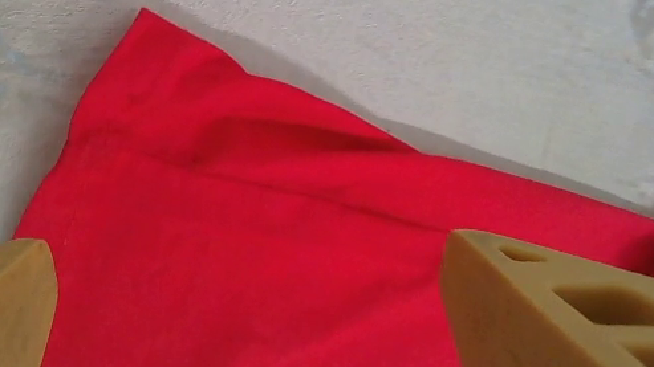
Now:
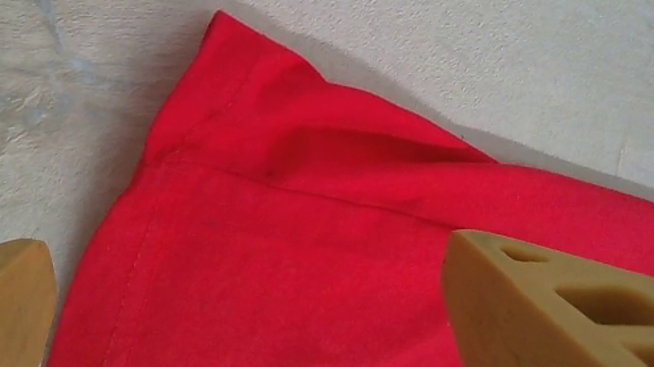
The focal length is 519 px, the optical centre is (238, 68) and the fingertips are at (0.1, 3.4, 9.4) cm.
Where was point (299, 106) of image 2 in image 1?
[221, 96]
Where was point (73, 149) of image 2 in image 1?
[8, 134]
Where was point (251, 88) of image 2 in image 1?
[171, 77]
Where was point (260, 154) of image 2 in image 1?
[185, 141]
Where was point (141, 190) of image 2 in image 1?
[66, 172]
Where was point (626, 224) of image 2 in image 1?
[553, 214]
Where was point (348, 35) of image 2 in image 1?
[271, 32]
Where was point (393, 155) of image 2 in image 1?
[317, 145]
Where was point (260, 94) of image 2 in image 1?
[180, 83]
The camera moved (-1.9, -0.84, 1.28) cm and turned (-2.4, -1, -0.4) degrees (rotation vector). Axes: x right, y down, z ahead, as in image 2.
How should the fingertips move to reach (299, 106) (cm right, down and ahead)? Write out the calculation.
In image 1: (221, 96)
Lens distortion: small
Corrected for the turn = (221, 96) rotated by (2.4, 1, 0.4) degrees = (230, 74)
Shift in x = 230 − 299 = -69 px
Pixels from centre = 230 − 238 = -8 px
Depth = (focal length × move right − pixels from centre × move ahead) / shift = (519 × (-1.9) − (-8) × 1.28) / (-69) = (-986.1 − (-10.24)) / (-69) = -975.86 / (-69) = 14.1 cm
Right of the camera = (x − centre x) × depth / focal length = (299 − 238) × 14.1 / 519 = 1.7 cm
Down from the camera = (y − centre y) × depth / focal length = (106 − 68) × 14.1 / 519 = 1.0 cm
Offset = (right, down, depth) − fingertips = (1.7, 1.0, 14.1) − (0.1, 3.4, 9.4) = (1.6, -2.4, 4.7) cm
If I closed now, would that point be between the fingertips? no
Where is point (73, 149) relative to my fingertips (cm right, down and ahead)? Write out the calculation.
In image 1: (8, 134)
Lens distortion: small
Corrected for the turn = (8, 134) rotated by (2.4, 1, 0.4) degrees = (19, 110)
Shift in x = 19 − 73 = -54 px
Pixels from centre = 19 − 238 = -219 px
Depth = (focal length × move right − pixels from centre × move ahead) / shift = (519 × (-1.9) − (-219) × 1.28) / (-54) = (-986.1 − (-280.32)) / (-54) = -705.78 / (-54) = 13.1 cm
Right of the camera = (x − centre x) × depth / focal length = (73 − 238) × 13.1 / 519 = -4.2 cm
Down from the camera = (y − centre y) × depth / focal length = (149 − 68) × 13.1 / 519 = 2.0 cm
Offset = (right, down, depth) − fingertips = (-4.2, 2.0, 13.1) − (0.1, 3.4, 9.4) = (-4.3, -1.4, 3.7) cm
If I closed now, would that point be between the fingertips? no
